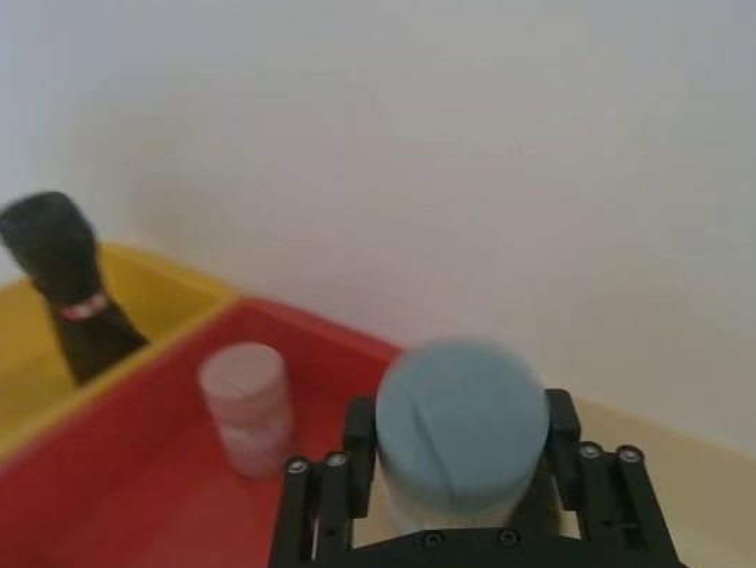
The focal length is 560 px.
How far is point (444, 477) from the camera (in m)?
0.151
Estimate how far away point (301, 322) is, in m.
0.405
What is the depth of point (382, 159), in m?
0.323
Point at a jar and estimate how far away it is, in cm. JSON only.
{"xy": [461, 429], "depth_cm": 15.9}
